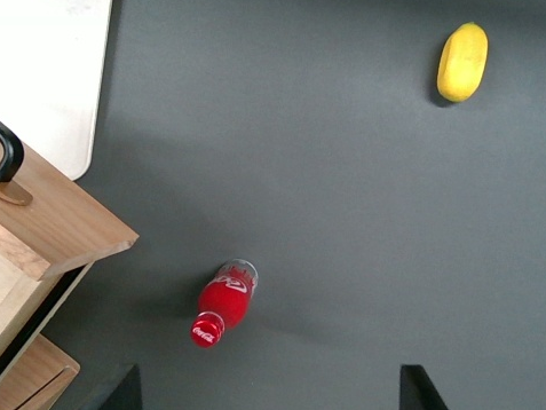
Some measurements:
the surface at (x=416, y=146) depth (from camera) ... 55.4 cm
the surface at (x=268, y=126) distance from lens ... 56.2 cm
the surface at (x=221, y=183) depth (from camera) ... 57.3 cm
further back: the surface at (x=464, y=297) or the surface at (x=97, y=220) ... The surface at (x=464, y=297)
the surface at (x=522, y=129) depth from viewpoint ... 54.5 cm
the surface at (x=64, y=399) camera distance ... 61.9 cm
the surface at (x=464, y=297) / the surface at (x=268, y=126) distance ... 34.2 cm
